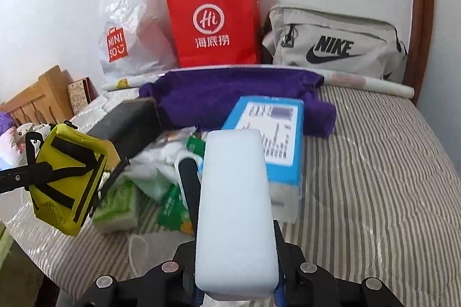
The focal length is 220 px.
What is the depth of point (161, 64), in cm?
55.3
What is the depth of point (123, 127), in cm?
26.4
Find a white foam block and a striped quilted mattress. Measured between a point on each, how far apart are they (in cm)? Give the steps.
White foam block: pixel (234, 208), depth ≈ 9.3 cm
Striped quilted mattress: pixel (394, 177), depth ≈ 23.9 cm
Gap across the image ≈ 21.0 cm
Depth gap = 23.9 − 9.3 = 14.6 cm
Straight-line distance = √(gap across the image² + depth gap²) = √(21.0² + 14.6²) = 25.6 cm
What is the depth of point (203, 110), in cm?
32.6
